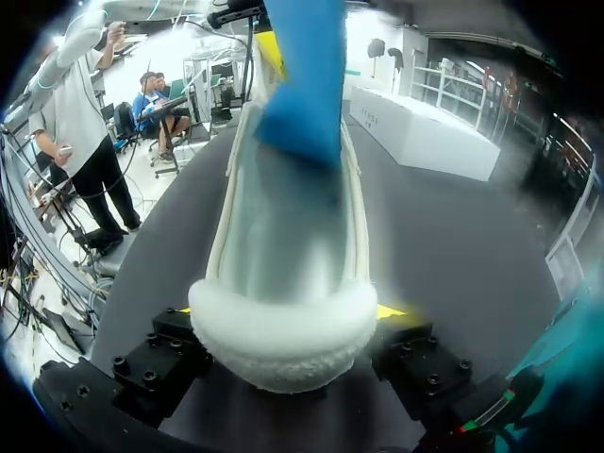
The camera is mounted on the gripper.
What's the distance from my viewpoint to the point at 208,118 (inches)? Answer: I'd say 68.6in.
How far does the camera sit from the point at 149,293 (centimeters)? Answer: Approximately 14.2cm.
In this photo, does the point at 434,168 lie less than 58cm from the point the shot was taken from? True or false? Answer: true
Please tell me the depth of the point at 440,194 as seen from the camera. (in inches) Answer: Roughly 9.9in from the viewpoint.
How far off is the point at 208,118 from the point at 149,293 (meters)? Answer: roughly 2.165m
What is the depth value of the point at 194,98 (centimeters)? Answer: Looks like 151.7cm.
